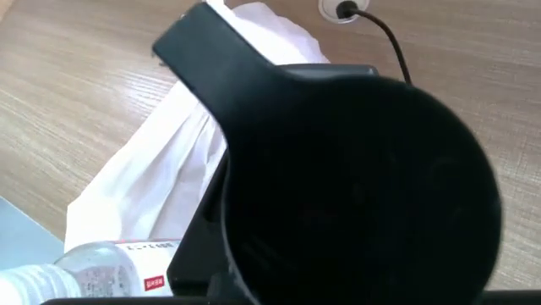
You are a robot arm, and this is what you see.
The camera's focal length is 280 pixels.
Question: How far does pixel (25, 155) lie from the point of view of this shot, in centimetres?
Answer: 37.6 cm

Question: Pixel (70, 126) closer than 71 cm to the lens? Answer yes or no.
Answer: yes

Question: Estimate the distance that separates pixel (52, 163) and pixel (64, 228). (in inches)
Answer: 3.6 in

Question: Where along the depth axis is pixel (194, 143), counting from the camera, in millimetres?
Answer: 294 mm

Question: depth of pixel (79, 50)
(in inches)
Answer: 16.3 in

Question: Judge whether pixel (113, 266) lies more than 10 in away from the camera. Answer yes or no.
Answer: no

